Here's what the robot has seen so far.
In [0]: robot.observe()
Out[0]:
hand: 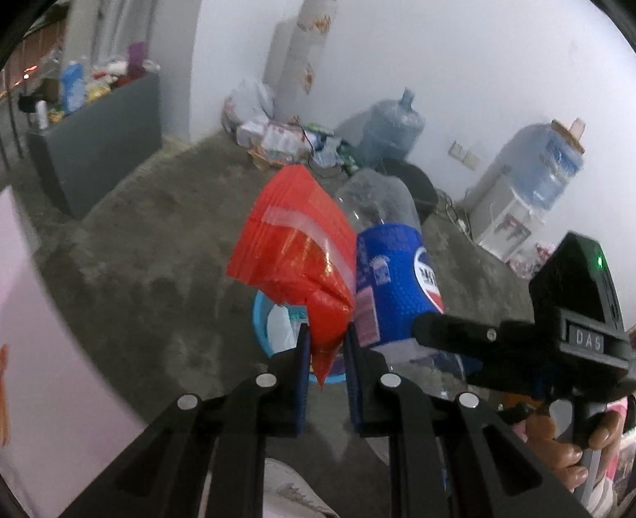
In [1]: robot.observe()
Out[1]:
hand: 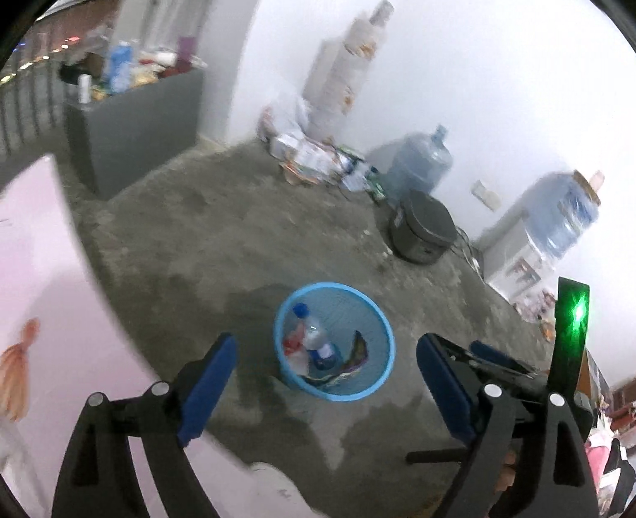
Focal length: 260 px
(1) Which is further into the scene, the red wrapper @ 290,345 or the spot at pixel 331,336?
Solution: The spot at pixel 331,336
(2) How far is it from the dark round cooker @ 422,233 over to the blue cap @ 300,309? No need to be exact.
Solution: 58 centimeters
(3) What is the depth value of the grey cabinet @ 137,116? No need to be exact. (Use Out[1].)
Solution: 62 centimeters
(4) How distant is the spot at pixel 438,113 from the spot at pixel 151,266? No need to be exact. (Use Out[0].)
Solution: 134 centimeters
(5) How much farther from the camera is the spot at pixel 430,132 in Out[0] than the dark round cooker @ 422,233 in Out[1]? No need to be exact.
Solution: 21 centimeters
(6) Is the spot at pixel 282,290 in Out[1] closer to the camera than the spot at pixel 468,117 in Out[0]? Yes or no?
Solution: Yes
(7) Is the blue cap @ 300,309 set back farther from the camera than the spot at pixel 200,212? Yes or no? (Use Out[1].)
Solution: No
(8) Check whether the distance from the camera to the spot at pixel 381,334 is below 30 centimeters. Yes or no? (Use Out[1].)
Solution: No
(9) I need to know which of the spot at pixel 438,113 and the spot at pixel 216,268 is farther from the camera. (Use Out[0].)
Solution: The spot at pixel 438,113
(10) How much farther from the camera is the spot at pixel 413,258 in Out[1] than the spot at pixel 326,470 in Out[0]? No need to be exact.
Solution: 53 centimeters
